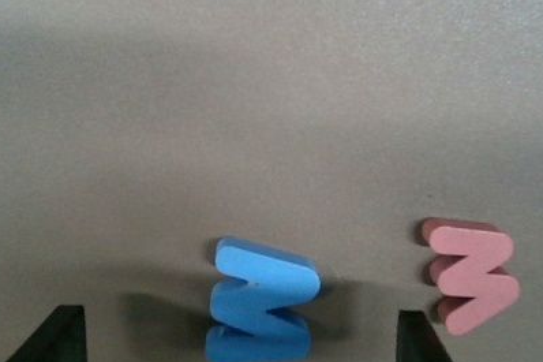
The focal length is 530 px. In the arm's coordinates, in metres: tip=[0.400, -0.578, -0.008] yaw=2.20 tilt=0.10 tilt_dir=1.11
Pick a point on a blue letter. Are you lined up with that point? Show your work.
Blue letter: at (261, 301)
Going straight down, the gripper lands at: (242, 335)
Gap right in the image ~ 0.007 m
Gap up in the image ~ 0.016 m
Image right, in the arm's axes = (cos(yaw), sin(yaw)) = (cos(2.20), sin(2.20)) = (-0.589, 0.808)
Image up, in the arm's axes = (-sin(yaw), cos(yaw)) = (-0.808, -0.589)
Move = gap right * image right + gap up * image up = 0.007 * (-0.589, 0.808) + 0.016 * (-0.808, -0.589) = (-0.017, -0.004) m
Goal = tip + move = (0.400, -0.578) + (-0.017, -0.004) = (0.383, -0.582) m
Length of the move = sqrt((-0.017)**2 + (-0.004)**2) = 0.017 m
Lined up (within 0.02 m)? 0.017 < 0.02, so yes
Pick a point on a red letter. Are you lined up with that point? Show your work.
Red letter: at (472, 276)
Going straight down, the gripper lands at: (242, 335)
Gap right in the image ~ 0.069 m
Gap up in the image ~ 0.020 m
Image right, in the arm's axes = (cos(yaw), sin(yaw)) = (cos(2.20), sin(2.20)) = (-0.589, 0.808)
Image up, in the arm's axes = (-sin(yaw), cos(yaw)) = (-0.808, -0.589)
Move = gap right * image right + gap up * image up = 0.069 * (-0.589, 0.808) + 0.020 * (-0.808, -0.589) = (-0.057, 0.044) m
Goal = tip + move = (0.400, -0.578) + (-0.057, 0.044) = (0.343, -0.534) m
Length of the move = sqrt((-0.057)**2 + 0.044**2) = 0.072 m
Lined up (within 0.02 m)? 0.072 >= 0.02, so no
